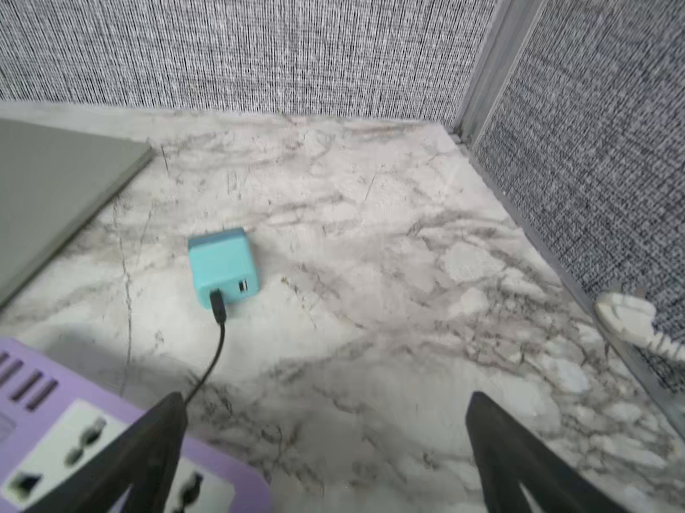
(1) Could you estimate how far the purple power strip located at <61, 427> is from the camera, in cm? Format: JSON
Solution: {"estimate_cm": 11.9}
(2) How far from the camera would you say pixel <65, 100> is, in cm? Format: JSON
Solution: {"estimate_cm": 36.3}
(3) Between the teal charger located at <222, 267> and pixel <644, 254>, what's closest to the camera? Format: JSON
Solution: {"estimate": "teal charger located at <222, 267>"}
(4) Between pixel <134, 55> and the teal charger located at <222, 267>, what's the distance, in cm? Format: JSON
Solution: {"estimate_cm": 35.0}
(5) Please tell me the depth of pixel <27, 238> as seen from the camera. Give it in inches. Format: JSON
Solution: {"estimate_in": 7.7}
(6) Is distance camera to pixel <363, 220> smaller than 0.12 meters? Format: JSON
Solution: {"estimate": false}
